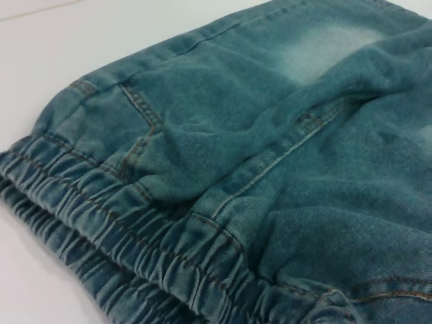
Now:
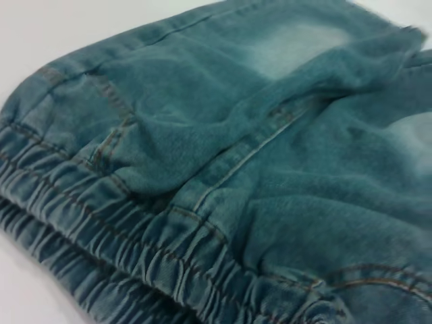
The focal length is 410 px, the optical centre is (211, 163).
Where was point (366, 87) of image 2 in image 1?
[399, 89]
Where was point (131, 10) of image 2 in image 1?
[164, 21]
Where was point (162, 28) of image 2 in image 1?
[193, 37]
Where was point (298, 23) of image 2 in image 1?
[329, 25]
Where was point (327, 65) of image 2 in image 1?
[356, 68]
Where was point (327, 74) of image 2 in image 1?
[356, 77]
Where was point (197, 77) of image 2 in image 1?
[226, 84]
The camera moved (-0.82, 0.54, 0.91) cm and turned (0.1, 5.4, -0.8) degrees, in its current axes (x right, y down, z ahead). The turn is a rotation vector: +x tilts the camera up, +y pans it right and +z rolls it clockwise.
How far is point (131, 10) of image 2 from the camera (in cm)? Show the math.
Match in image 1: (164, 21)
Lens distortion: small
Corrected for the turn = (164, 21) rotated by (-0.1, -5.4, 0.8) degrees = (126, 19)
Parallax in y = 19 - 10 = 9 px, too small to triangulate
Depth by eye ≈ 41.9 cm
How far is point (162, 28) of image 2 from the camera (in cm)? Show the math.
Match in image 1: (193, 37)
Lens distortion: small
Corrected for the turn = (193, 37) rotated by (-0.1, -5.4, 0.8) degrees = (156, 36)
Parallax in y = 36 - 28 = 8 px, too small to triangulate
Depth by eye ≈ 38.7 cm
